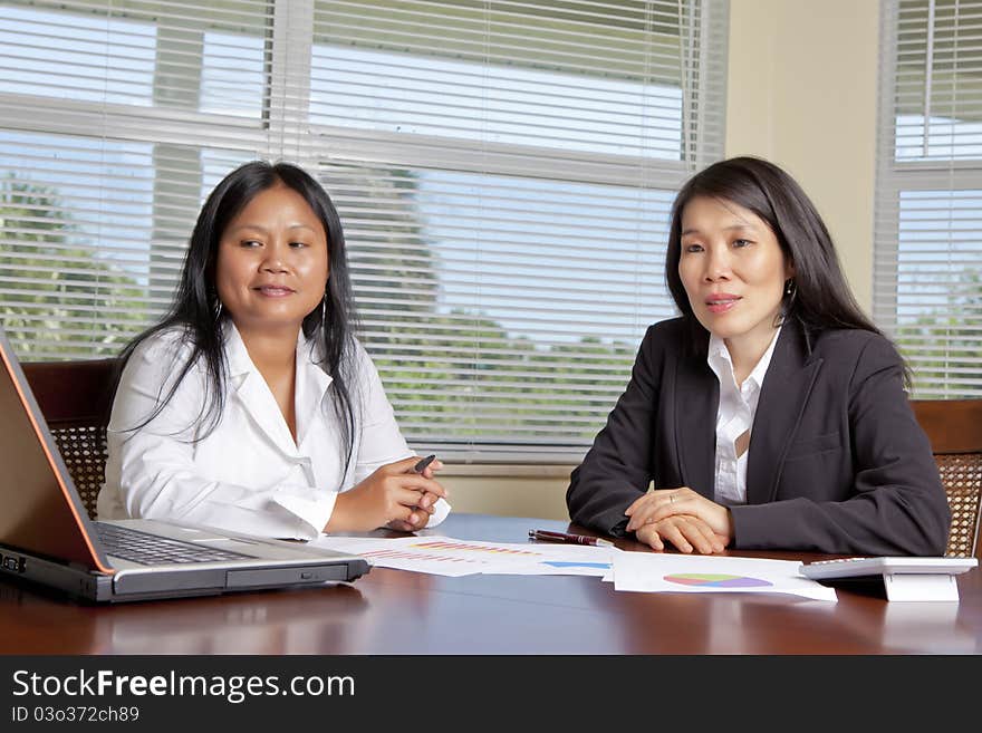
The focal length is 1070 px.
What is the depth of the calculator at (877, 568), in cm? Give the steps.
Edge pixels: (798, 570), (978, 563)
True size across the view ≈ 17.6 cm
Size in the image = √((978 - 798)² + (570 - 563)²) = 180 px
Distance = focal length × true size / size in the image = 1070 × 17.6 / 180 = 104.6 cm
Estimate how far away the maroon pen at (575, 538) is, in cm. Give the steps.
Edge pixels: (528, 534), (610, 543)
True size across the view ≈ 11.6 cm
Size in the image = √((610 - 528)² + (543 - 534)²) = 82 px
Distance = focal length × true size / size in the image = 1070 × 11.6 / 82 = 151.4 cm
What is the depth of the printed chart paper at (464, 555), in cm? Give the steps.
Edge pixels: (314, 543), (612, 563)
True size across the view ≈ 35.0 cm
Size in the image = √((612 - 314)² + (563 - 543)²) = 299 px
Distance = focal length × true size / size in the image = 1070 × 35.0 / 299 = 125.3 cm
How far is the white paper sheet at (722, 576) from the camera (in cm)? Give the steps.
Edge pixels: (610, 577), (832, 588)
True size across the view ≈ 23.9 cm
Size in the image = √((832 - 610)² + (588 - 577)²) = 222 px
Distance = focal length × true size / size in the image = 1070 × 23.9 / 222 = 115.2 cm
